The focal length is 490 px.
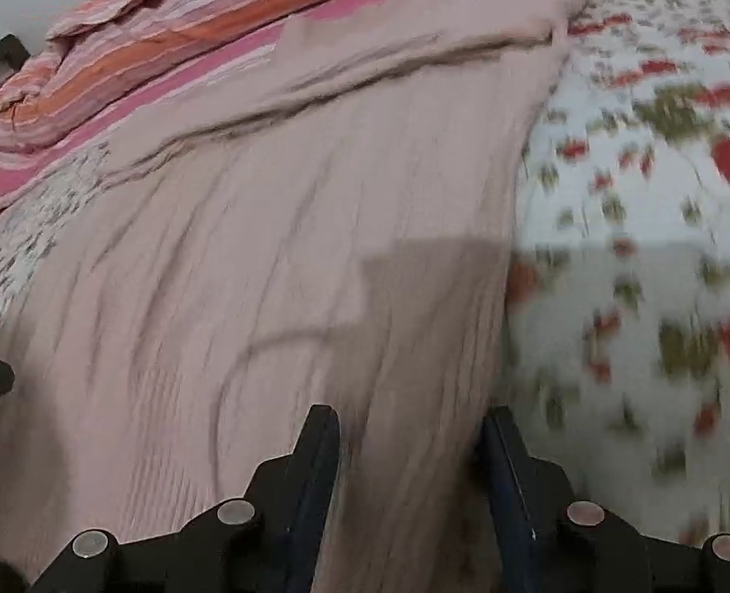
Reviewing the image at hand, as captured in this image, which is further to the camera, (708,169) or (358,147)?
(358,147)

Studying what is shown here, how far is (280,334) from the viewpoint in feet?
0.52

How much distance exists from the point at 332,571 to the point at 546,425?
62 mm

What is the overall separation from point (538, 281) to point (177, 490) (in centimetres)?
13.1

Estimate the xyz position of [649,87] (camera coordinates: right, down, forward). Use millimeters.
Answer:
(106, -80, 151)

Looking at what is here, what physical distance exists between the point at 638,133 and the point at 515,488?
119mm

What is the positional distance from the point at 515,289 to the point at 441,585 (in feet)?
0.27

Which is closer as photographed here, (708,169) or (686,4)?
(708,169)

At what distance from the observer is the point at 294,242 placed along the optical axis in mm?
183

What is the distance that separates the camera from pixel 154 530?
0.458 ft

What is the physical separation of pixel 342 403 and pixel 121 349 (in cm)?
12.9

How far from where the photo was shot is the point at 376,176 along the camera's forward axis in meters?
0.18

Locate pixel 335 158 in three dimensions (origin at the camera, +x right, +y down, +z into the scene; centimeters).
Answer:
(-1.3, -6.0, 21.0)

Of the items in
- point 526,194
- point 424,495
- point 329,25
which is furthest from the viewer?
point 329,25

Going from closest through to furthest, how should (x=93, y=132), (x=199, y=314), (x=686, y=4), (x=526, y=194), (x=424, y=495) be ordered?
(x=424, y=495) < (x=526, y=194) < (x=199, y=314) < (x=686, y=4) < (x=93, y=132)

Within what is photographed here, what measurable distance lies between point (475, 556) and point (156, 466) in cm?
11.1

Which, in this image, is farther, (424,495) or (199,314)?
(199,314)

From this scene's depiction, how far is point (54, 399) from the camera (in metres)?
0.22

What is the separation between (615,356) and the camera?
0.11 metres

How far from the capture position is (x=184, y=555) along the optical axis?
2.64 inches

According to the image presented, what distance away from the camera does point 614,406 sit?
4.08 inches

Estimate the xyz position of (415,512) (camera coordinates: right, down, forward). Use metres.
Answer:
(0.011, 0.050, 0.106)

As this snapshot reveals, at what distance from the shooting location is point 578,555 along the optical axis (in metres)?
0.07
